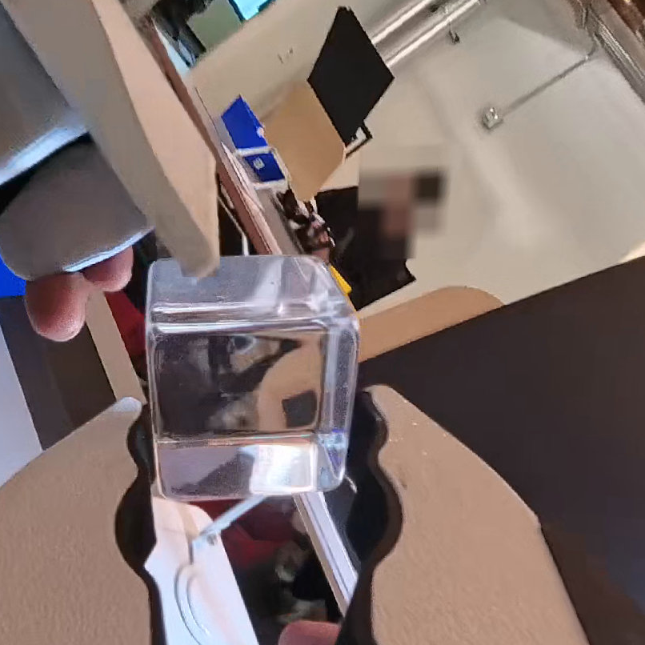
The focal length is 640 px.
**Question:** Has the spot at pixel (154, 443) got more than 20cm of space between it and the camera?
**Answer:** no

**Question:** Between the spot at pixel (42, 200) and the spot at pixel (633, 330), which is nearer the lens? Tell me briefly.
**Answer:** The spot at pixel (42, 200), by the look of it.

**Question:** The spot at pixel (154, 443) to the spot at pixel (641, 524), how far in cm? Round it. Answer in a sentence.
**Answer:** I get 49cm.

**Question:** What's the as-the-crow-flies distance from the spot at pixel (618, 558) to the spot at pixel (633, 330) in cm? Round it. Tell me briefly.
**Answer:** Estimated: 20cm.

